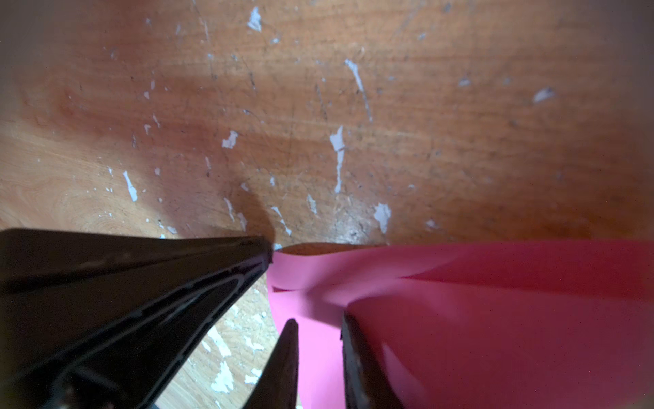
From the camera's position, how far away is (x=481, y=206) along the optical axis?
66 mm

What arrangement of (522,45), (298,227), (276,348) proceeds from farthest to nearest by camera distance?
(298,227) → (276,348) → (522,45)

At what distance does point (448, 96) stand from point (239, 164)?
0.08 metres

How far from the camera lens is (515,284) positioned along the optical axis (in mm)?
62

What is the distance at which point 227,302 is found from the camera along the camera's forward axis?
10.2cm

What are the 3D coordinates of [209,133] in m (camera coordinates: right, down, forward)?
(-0.052, -0.030, 0.109)

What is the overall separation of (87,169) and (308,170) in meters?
0.20

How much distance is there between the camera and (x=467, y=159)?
64 mm

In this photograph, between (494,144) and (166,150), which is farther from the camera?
(166,150)

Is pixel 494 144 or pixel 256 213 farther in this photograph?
pixel 256 213

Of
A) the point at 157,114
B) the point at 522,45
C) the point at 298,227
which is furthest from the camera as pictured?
the point at 157,114

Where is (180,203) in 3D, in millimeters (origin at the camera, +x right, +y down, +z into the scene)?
(-81, 2, 133)

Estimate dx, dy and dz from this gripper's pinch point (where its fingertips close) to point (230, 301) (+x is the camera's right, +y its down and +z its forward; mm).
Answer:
(-41, -9, 7)

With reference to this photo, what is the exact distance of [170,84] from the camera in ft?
0.37

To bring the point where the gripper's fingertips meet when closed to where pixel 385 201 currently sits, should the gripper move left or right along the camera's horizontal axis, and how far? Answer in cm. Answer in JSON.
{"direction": "right", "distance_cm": 2.2}

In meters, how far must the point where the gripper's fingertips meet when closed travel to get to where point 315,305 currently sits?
0.01

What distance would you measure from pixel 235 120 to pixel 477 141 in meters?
0.09

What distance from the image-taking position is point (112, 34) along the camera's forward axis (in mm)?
124

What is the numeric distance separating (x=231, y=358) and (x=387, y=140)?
6.15 inches

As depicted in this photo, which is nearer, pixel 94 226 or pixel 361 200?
pixel 361 200

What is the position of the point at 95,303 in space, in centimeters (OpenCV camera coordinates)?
(-6.1, 2.6, 6.3)

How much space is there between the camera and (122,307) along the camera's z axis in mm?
64

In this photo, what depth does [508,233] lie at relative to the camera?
0.210 feet

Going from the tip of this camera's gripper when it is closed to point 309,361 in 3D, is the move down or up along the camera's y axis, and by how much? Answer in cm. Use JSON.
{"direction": "down", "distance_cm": 2.2}

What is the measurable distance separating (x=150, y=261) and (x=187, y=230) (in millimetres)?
63

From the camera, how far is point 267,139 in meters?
0.09

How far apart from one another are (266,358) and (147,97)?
14.9 centimetres
